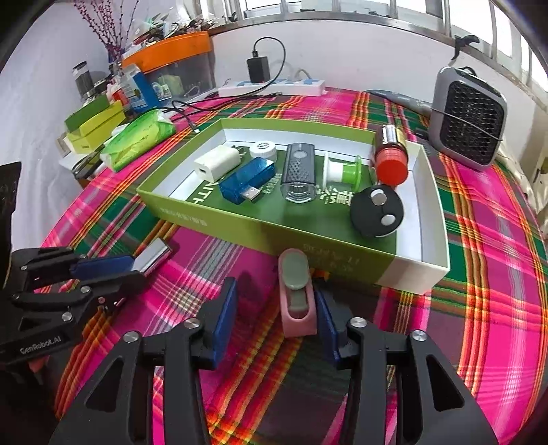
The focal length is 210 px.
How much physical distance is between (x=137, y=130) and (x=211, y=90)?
383 millimetres

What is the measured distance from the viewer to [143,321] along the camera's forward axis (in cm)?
12.0

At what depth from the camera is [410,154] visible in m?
0.174

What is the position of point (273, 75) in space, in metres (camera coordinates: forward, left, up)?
(0.478, -0.002, 0.433)

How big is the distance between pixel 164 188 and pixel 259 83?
37.7 centimetres

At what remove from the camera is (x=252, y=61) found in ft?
1.189

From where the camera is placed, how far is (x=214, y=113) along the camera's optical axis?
1.154 ft

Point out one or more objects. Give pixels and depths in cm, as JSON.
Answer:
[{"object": "shallow green cardboard box", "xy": [212, 219], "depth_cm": 13.7}, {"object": "pink-and-grey clip", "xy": [296, 298], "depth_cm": 10.5}]

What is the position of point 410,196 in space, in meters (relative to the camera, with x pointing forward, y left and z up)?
(0.164, -0.127, 0.031)

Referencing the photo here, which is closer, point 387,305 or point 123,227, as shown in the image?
point 387,305

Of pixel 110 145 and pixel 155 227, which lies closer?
pixel 155 227

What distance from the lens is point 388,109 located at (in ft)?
1.049

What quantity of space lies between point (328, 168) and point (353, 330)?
0.122 m

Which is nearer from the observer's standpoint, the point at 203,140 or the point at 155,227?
the point at 155,227

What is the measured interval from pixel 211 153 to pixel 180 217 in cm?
8.4

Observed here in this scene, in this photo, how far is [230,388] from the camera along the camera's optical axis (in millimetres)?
92

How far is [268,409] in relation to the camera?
0.083m

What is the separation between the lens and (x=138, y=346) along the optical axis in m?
0.059
